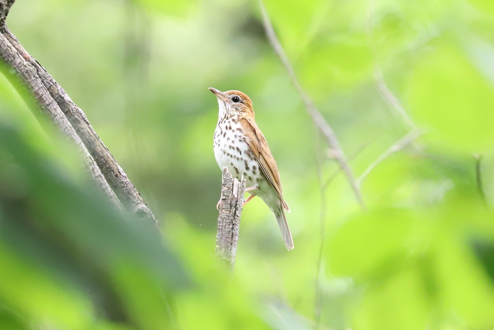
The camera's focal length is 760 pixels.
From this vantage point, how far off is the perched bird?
0.788 m
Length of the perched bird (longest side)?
0.185 m
